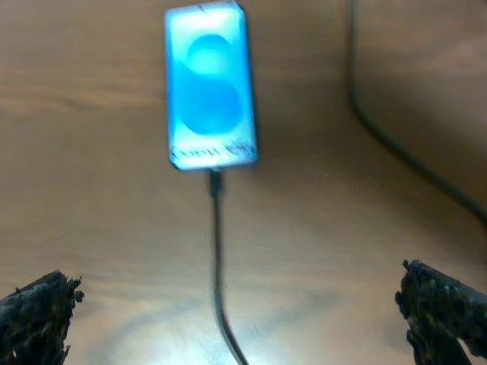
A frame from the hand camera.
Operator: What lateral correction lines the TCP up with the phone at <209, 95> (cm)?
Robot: left: 1.8
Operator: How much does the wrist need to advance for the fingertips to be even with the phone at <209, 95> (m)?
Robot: 0.225
